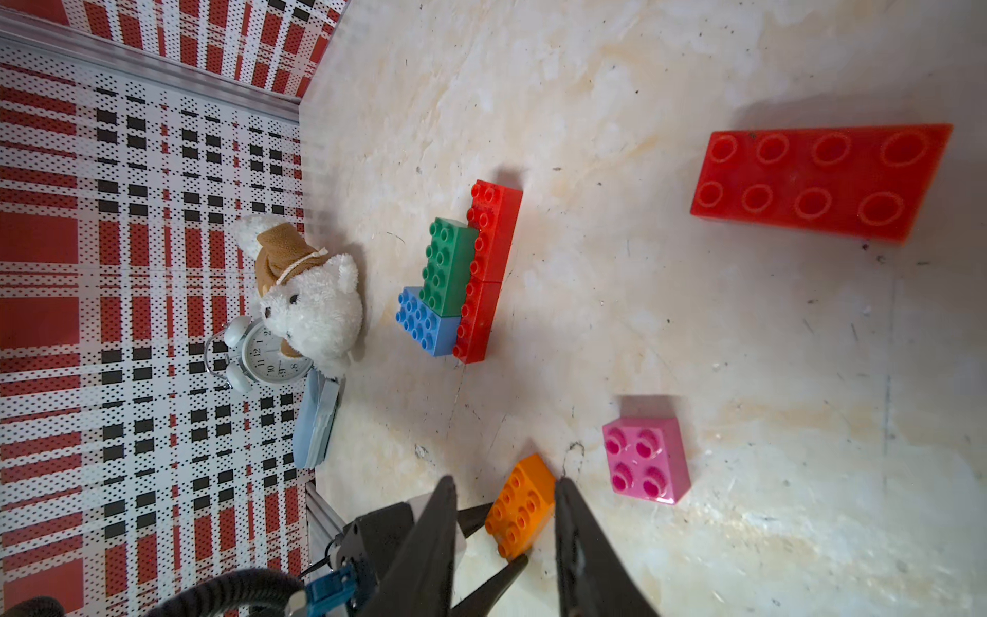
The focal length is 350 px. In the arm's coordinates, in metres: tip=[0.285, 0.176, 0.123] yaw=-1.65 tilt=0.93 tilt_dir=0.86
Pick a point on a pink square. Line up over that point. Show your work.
Pink square: pixel (644, 459)
Spot straight below the gripper: (655, 425)
Offset right in the image ≈ -0.003 m
Offset up in the image ≈ -0.014 m
Image right, in the arm's axes = (cos(yaw), sin(yaw)) = (cos(-1.65), sin(-1.65)) = (-0.079, -0.997)
Image up, in the arm's axes = (-sin(yaw), cos(yaw)) = (0.997, -0.079)
Move = offset right · image right + offset up · image up = -0.003 · (-0.079, -0.997) + (-0.014) · (0.997, -0.079) = (-0.014, 0.004) m
New position = tip + move = (0.285, 0.176) + (-0.014, 0.004) = (0.271, 0.180) m
Distance to move = √((-0.014)² + 0.004²) = 0.015 m
Lined up before the move (within 0.02 m)? 0.015 < 0.02, so yes
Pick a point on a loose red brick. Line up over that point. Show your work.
Loose red brick: pixel (816, 181)
Spot straight below the gripper: (655, 425)
Offset right in the image ≈ 0.059 m
Offset up in the image ≈ 0.092 m
Image right, in the arm's axes = (cos(yaw), sin(yaw)) = (cos(-1.65), sin(-1.65)) = (-0.079, -0.997)
Image up, in the arm's axes = (-sin(yaw), cos(yaw)) = (0.997, -0.079)
Move = offset right · image right + offset up · image up = 0.059 · (-0.079, -0.997) + 0.092 · (0.997, -0.079) = (0.087, -0.066) m
New position = tip + move = (0.285, 0.176) + (0.087, -0.066) = (0.372, 0.110) m
Distance to move = √(0.087² + (-0.066)²) = 0.109 m
Lined up before the move (within 0.02 m)? 0.109 ≥ 0.02, so no
